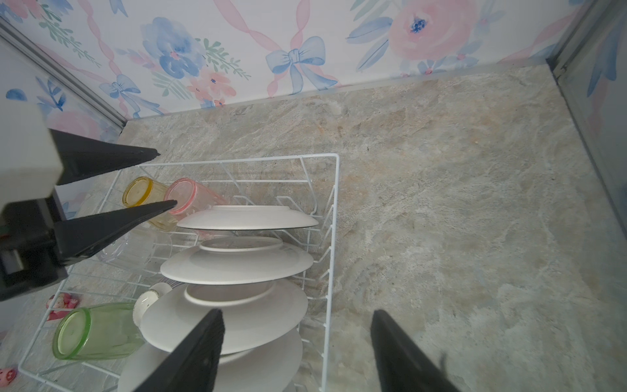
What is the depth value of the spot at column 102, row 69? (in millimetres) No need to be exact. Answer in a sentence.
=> The camera is separated from the spot at column 102, row 69 by 623 millimetres.
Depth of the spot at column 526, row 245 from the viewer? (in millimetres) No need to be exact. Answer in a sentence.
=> The distance from the camera to the spot at column 526, row 245 is 294 millimetres.
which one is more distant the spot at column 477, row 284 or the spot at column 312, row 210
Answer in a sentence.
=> In terms of distance to the camera, between the spot at column 477, row 284 and the spot at column 312, row 210 the larger belongs to the spot at column 312, row 210.
